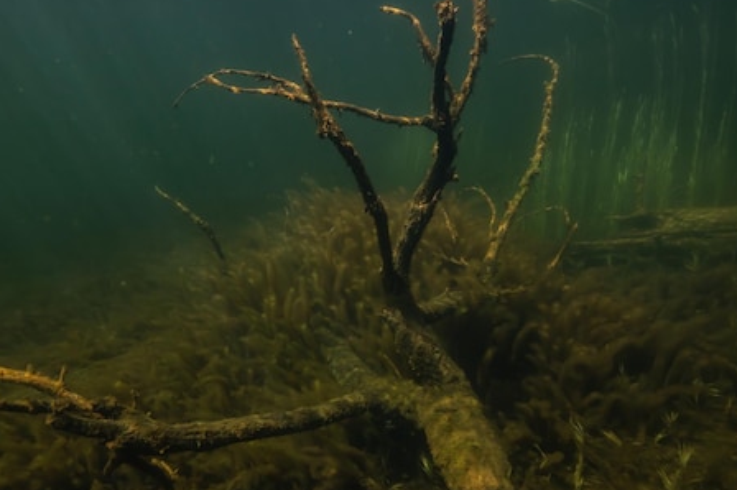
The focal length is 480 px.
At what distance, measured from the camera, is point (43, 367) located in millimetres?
5556

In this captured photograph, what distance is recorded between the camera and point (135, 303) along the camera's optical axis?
8.15 m

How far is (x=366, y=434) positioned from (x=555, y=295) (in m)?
2.61

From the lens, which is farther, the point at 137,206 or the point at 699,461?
the point at 137,206

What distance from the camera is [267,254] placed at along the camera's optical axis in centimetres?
731

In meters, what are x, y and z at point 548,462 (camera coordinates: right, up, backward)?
(1.25, -1.54, -3.39)

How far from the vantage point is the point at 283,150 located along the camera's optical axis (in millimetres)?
41943

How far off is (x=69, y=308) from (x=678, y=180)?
786 inches

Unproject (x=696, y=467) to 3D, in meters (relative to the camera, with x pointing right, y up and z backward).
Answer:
(2.25, -1.55, -3.42)

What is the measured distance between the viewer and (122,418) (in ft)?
7.94

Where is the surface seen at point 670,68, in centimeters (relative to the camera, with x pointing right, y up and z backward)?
(3839, 2253, -6576)

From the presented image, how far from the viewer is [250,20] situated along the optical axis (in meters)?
56.3

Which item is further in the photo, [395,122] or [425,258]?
[425,258]

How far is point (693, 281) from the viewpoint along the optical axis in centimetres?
645

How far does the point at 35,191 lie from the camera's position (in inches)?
1347

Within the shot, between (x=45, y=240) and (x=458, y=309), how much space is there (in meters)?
17.5

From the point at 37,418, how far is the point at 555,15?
49.0 m

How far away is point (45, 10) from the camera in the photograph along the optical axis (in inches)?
2078

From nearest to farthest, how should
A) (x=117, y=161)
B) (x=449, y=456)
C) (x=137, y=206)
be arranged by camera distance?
(x=449, y=456), (x=137, y=206), (x=117, y=161)

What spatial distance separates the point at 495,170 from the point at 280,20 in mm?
44859

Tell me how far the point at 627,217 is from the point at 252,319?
7065mm

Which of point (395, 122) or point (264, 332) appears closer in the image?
point (395, 122)

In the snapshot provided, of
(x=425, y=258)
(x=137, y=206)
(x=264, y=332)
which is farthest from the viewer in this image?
(x=137, y=206)
